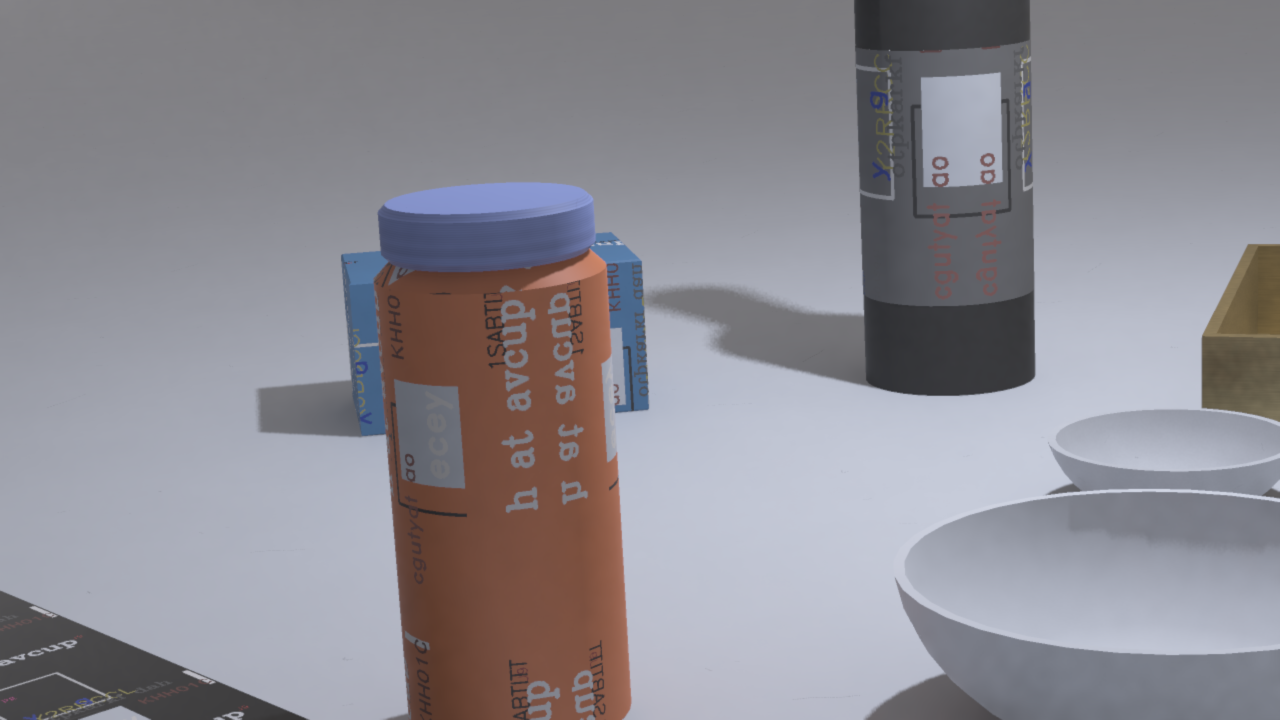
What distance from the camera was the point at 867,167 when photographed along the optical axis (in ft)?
3.24

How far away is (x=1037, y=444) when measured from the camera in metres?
0.90

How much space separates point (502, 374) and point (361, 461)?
1.180 feet

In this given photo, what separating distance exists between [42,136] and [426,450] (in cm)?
169.9

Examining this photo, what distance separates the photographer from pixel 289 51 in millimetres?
3055

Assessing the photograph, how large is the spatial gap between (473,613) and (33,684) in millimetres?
153

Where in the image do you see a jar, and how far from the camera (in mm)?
[502, 454], 585 mm

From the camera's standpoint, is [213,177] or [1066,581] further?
[213,177]

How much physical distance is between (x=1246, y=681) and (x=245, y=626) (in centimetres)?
33.4

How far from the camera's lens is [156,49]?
10.561 ft

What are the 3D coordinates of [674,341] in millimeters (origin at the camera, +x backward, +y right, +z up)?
(-1124, 17, 9)

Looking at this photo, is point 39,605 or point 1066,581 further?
point 39,605

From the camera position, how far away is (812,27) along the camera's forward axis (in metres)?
2.98

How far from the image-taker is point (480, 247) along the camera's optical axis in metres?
0.58

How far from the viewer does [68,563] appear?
0.81m

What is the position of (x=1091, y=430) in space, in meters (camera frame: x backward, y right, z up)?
(-0.835, 0.167, -0.026)

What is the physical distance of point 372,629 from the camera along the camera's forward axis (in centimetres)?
72.4
